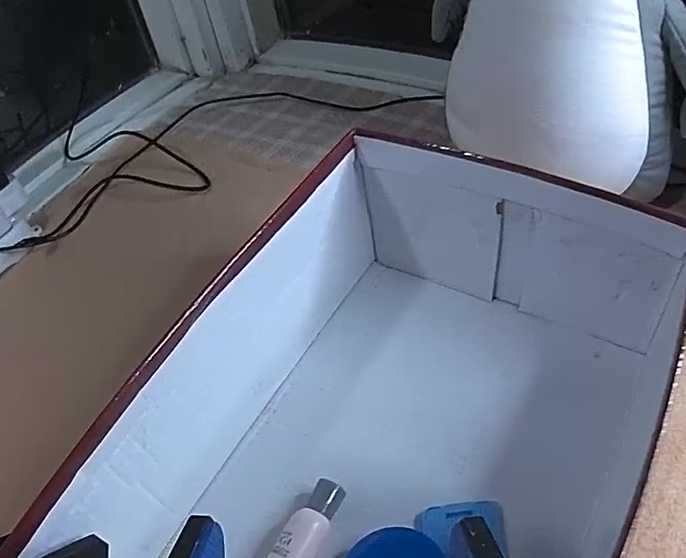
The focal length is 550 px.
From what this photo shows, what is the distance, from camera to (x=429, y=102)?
525 millimetres

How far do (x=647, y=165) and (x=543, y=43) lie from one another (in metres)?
0.112

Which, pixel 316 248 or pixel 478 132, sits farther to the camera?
pixel 478 132

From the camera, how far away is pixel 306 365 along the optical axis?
12.55 inches

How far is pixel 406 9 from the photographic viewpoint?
1.739 feet

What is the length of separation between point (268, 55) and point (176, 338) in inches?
20.46

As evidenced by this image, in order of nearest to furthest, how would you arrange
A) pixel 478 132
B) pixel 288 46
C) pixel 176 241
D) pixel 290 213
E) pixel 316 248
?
pixel 290 213 → pixel 316 248 → pixel 478 132 → pixel 176 241 → pixel 288 46

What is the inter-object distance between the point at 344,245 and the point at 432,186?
0.064 meters

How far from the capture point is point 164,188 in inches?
19.06

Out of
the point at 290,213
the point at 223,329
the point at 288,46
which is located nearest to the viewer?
the point at 223,329

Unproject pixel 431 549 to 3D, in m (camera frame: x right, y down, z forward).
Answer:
(0.040, 0.117, 0.220)

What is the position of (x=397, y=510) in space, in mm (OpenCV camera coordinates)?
(27, 111, 251)

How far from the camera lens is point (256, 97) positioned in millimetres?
569

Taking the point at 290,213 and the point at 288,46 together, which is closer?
the point at 290,213

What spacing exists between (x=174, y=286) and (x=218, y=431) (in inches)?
5.94

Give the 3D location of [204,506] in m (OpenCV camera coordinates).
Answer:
(-0.073, 0.117, 0.265)

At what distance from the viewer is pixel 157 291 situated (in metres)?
0.389

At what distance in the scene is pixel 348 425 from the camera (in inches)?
11.34

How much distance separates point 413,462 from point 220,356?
0.363 ft

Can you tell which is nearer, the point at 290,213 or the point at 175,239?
the point at 290,213

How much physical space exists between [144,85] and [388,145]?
0.453 meters

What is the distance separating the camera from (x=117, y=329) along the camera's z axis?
1.208ft

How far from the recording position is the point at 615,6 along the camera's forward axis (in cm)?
28.4
